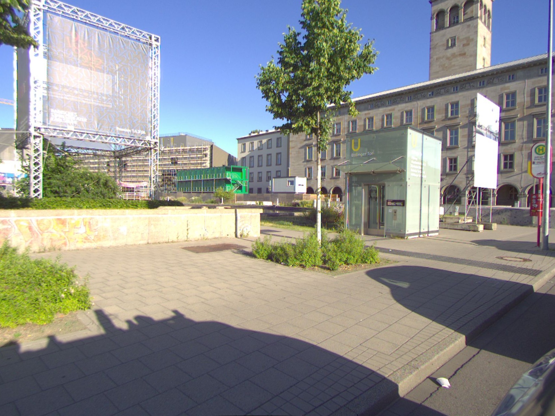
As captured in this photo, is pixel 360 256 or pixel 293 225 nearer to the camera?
pixel 360 256

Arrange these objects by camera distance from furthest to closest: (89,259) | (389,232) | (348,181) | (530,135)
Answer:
(530,135), (348,181), (389,232), (89,259)

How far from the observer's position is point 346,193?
1533cm

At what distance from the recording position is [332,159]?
7058 cm

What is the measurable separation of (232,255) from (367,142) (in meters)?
9.10

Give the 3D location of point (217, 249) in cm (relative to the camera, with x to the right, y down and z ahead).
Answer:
(-153, 102, 870)

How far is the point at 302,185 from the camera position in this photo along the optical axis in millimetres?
63901

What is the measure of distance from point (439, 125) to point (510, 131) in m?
9.77

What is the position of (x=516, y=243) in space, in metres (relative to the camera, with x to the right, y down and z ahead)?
(8.38, 1.20, 12.64)

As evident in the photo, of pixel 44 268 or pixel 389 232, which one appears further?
pixel 389 232

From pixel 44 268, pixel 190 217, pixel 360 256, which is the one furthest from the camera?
pixel 190 217

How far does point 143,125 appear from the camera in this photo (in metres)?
15.7

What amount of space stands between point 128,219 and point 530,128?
5537cm

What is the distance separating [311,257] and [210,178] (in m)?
73.0

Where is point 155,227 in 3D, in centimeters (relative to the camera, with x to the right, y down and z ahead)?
(-340, 51, 940)

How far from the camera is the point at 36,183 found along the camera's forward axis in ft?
42.3

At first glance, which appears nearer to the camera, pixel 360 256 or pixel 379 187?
pixel 360 256

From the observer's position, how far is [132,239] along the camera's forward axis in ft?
29.3

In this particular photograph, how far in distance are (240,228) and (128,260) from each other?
508cm

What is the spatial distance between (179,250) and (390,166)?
29.9 ft

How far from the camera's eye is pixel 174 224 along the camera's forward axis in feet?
32.3

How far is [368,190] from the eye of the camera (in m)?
15.1

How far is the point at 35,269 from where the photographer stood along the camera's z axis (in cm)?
564
